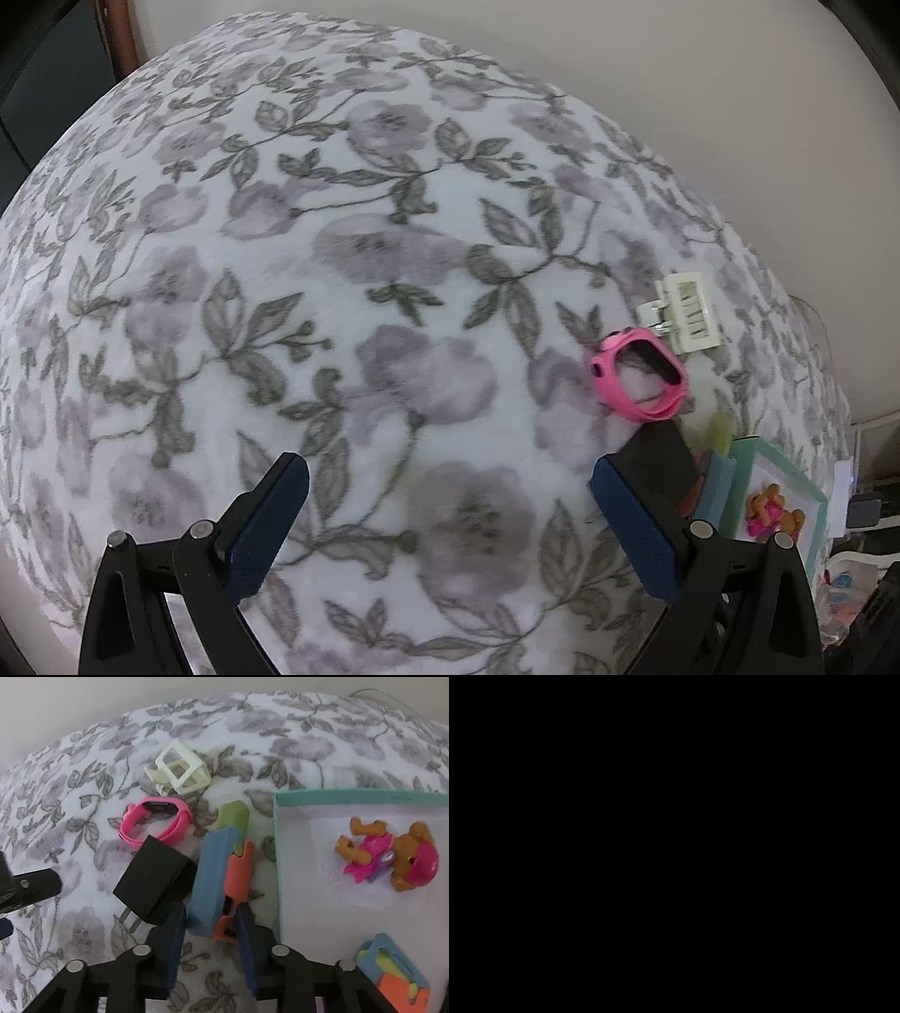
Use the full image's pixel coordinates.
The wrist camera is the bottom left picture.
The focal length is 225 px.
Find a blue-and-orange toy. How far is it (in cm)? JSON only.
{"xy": [223, 880], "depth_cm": 12.2}
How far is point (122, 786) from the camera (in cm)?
23.8
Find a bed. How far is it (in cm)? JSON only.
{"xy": [295, 746], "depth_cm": 20.4}
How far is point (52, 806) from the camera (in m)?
0.269
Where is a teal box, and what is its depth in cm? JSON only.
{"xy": [279, 869], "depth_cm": 12.3}
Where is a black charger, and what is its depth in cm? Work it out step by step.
Position in the image: (155, 880)
Edge pixels: (136, 915), (176, 850)
Size in pixels = √((176 − 136)² + (915 − 850)²) = 76 px
Physical size ≈ 5.0 cm
Distance from the camera = focal length × physical size / size in pixels = 225 × 5.0 / 76 = 14.8 cm
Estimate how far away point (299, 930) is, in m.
0.127
